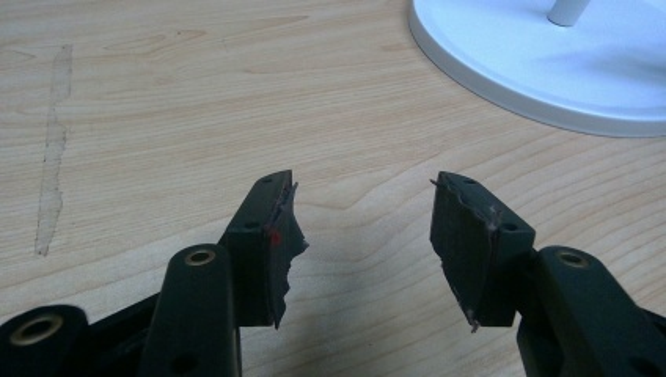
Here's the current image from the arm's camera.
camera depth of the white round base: 0.202 m
